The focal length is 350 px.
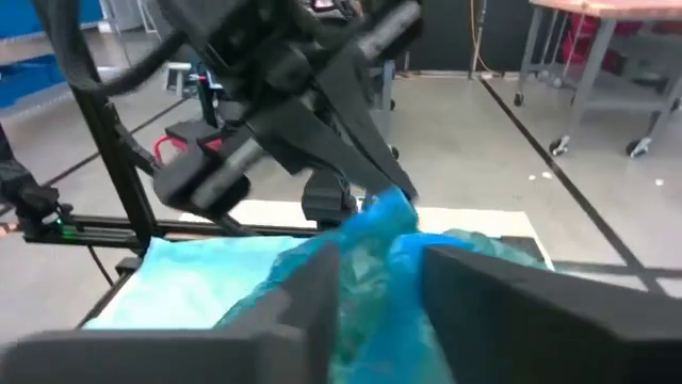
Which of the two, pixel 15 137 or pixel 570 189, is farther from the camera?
pixel 15 137

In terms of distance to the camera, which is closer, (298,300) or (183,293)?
(298,300)

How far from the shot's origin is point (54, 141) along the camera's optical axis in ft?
9.857

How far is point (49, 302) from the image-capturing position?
155.4 centimetres

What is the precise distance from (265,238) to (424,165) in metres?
2.070

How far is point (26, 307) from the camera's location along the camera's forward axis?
153.4 cm

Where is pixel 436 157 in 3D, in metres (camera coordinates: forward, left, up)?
(2.634, -0.720, 0.281)

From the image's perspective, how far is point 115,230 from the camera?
721mm

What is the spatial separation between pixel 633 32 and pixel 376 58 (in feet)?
13.040

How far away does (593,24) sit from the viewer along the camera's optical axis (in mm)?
3458

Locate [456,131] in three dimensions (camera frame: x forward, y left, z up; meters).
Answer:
(3.019, -1.004, 0.547)

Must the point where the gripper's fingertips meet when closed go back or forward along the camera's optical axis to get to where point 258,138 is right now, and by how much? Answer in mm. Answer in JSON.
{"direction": "forward", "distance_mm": 64}

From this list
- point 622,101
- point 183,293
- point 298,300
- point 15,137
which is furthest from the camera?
point 15,137

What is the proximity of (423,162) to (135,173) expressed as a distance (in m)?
2.207

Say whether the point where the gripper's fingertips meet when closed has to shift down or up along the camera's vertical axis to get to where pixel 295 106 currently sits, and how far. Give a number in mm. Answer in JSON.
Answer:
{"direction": "up", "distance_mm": 62}

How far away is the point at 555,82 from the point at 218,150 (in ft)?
14.593

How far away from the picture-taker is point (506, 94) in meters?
3.802

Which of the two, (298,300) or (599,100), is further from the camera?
(599,100)

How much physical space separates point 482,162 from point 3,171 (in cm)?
255.7

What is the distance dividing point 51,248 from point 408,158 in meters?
2.308

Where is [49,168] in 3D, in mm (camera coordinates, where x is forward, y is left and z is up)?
(2601, 2233, 199)

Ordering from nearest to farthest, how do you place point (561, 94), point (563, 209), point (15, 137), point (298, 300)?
point (298, 300) < point (563, 209) < point (15, 137) < point (561, 94)

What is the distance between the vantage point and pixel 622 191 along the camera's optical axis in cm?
220.5

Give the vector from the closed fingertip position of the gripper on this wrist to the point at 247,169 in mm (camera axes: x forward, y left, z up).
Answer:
(88, 65, 33)

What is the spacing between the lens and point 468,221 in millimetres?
728

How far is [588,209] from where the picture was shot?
81.14 inches

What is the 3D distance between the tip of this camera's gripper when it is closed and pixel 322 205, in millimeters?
443
